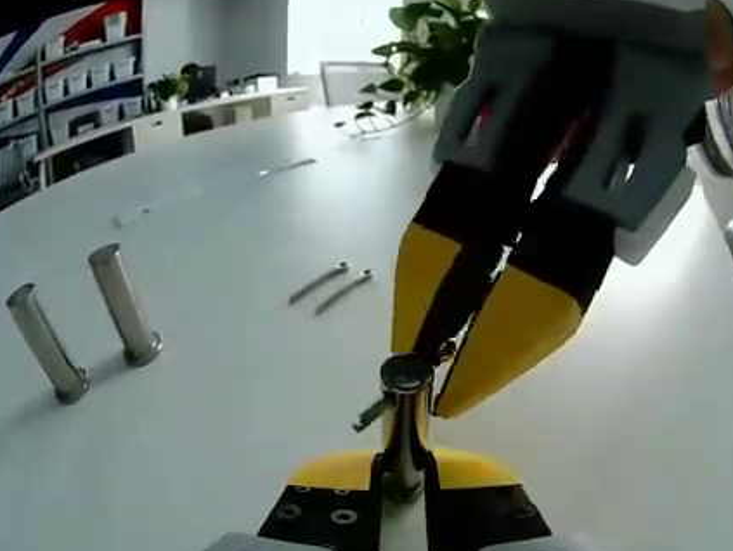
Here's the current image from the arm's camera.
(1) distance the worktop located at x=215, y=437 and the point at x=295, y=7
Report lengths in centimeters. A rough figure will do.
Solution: 460 centimeters.
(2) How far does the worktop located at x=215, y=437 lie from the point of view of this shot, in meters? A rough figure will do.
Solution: 0.14 meters.
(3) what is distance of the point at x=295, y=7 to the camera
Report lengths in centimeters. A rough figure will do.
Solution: 334 centimeters.
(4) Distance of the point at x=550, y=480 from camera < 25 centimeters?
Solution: Yep.
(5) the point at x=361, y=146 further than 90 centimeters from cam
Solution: Nope.
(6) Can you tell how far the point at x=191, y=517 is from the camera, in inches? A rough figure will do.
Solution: 4 inches.
